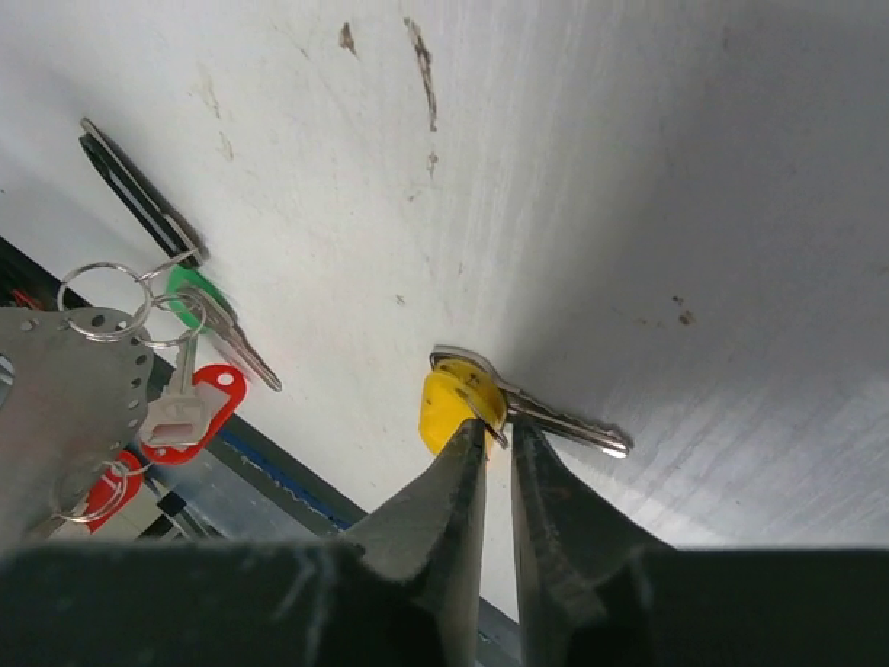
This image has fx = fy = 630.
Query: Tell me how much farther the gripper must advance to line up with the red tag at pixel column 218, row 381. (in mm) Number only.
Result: 70
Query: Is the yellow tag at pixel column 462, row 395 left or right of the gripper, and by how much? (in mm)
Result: left by 8
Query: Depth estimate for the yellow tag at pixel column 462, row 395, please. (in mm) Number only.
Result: 147
